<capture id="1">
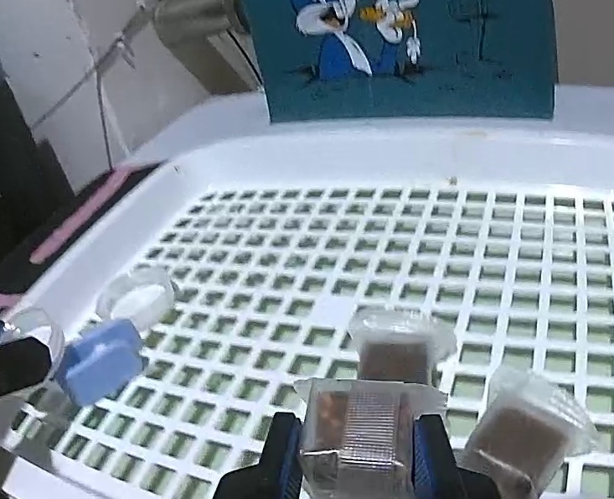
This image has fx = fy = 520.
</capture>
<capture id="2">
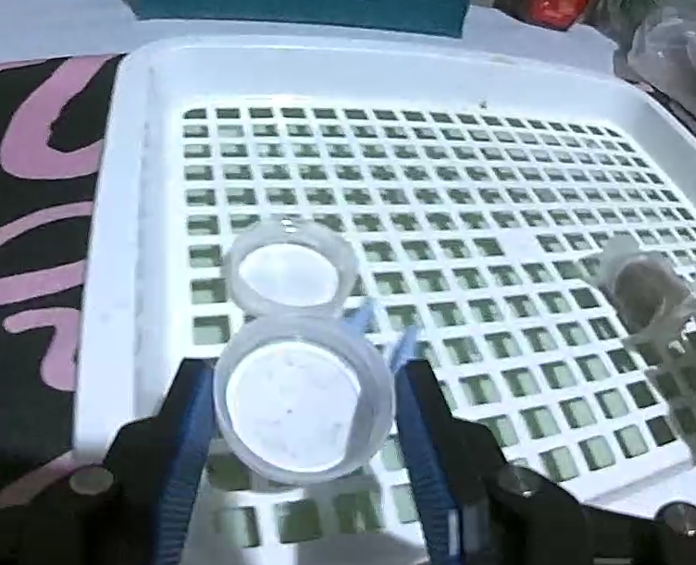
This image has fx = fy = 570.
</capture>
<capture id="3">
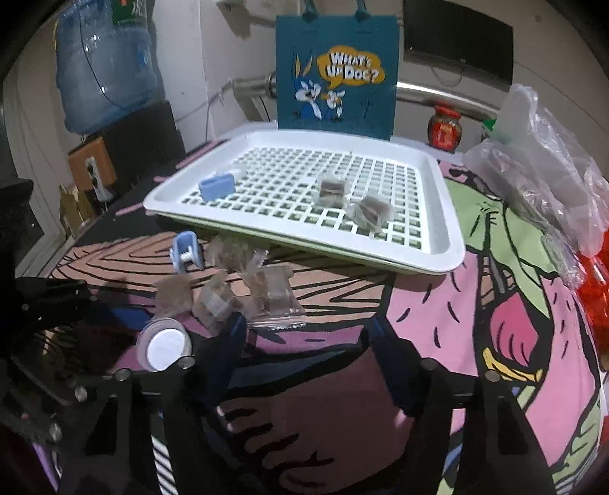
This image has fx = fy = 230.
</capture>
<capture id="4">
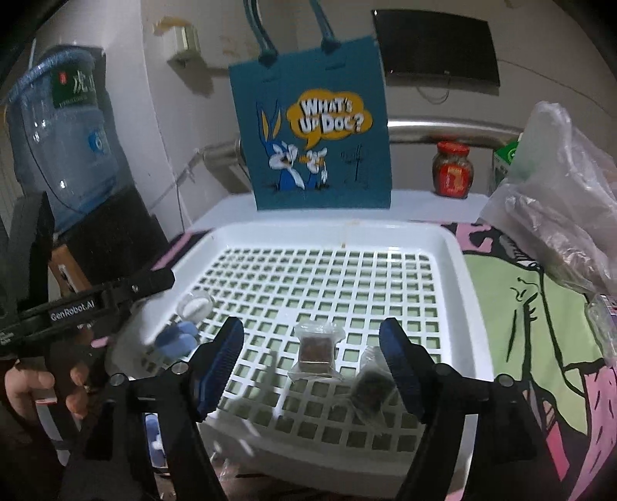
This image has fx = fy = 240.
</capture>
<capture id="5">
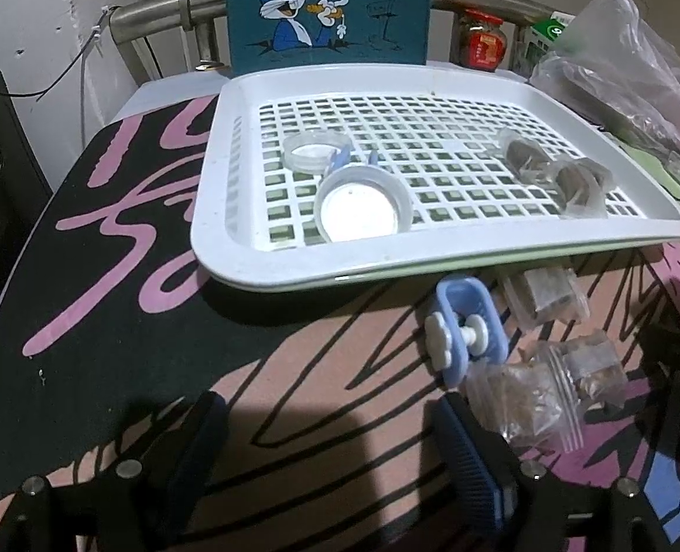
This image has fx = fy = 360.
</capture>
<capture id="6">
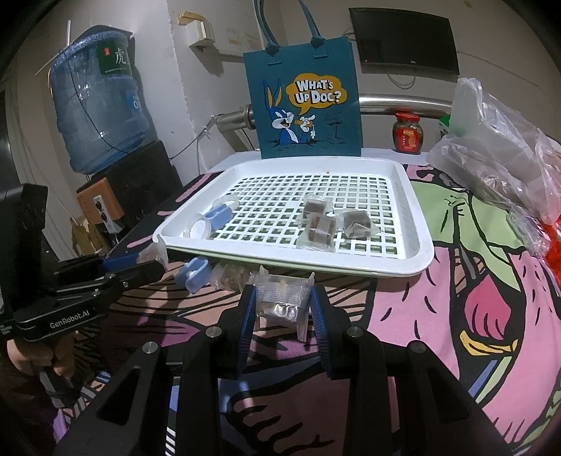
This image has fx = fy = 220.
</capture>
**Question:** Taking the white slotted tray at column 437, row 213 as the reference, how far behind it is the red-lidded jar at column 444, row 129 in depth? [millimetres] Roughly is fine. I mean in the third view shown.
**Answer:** 196

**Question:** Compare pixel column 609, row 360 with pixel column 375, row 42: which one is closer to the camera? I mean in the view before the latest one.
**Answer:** pixel column 609, row 360

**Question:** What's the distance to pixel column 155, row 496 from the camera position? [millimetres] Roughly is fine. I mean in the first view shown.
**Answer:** 158

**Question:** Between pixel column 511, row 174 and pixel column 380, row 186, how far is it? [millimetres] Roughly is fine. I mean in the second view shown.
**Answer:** 72

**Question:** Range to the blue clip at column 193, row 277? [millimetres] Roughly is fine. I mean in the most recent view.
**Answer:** 201

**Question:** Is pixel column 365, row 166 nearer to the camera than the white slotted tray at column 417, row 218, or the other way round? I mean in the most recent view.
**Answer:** white slotted tray at column 417, row 218

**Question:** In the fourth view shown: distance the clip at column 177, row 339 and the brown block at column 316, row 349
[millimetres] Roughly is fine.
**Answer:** 123

